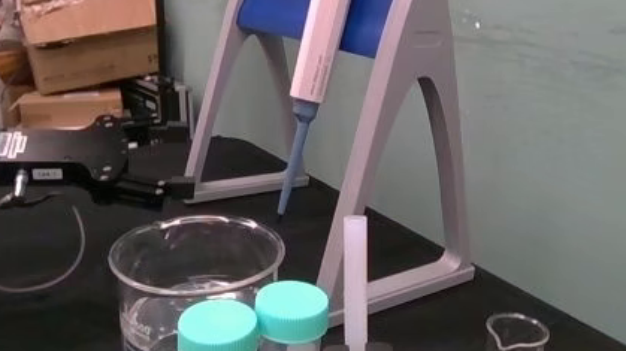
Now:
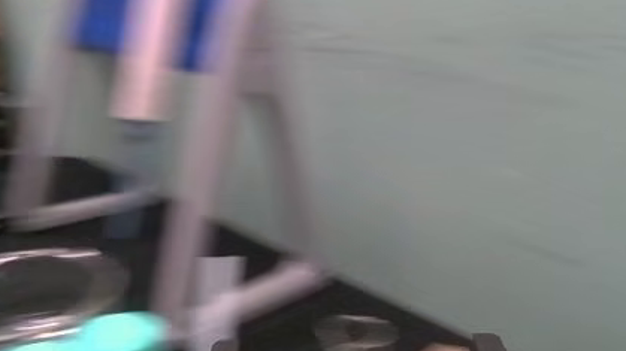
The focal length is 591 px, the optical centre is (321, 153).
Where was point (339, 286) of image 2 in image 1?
[492, 282]
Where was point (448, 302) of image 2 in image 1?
[602, 313]
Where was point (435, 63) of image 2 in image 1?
[604, 56]
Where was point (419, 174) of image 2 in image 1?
[577, 173]
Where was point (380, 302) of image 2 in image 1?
[536, 303]
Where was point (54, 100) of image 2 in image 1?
[220, 81]
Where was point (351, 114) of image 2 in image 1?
[505, 107]
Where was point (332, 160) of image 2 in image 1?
[480, 155]
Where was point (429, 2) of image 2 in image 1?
out of view
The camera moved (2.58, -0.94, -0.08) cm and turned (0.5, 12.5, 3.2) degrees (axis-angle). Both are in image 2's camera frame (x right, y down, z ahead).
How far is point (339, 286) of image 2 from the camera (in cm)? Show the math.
Same point in image 1: (492, 282)
Lens distortion: small
Corrected for the turn = (492, 282) rotated by (-0.5, -12.5, -3.2) degrees = (366, 276)
Shift in x = 366 - 339 = 27 px
Pixels from centre = 366 - 321 = 45 px
Depth = (focal length * move right - pixels from centre * move ahead) / shift = (591 * 2.58 - 45 * (-0.08)) / 27 = (1524.78 - (-3.6)) / 27 = 1528.38 / 27 = 56.6 cm
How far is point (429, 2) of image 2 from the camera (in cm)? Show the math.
Same point in image 1: out of view, so can't triangulate
Estimated depth ~ 75.0 cm
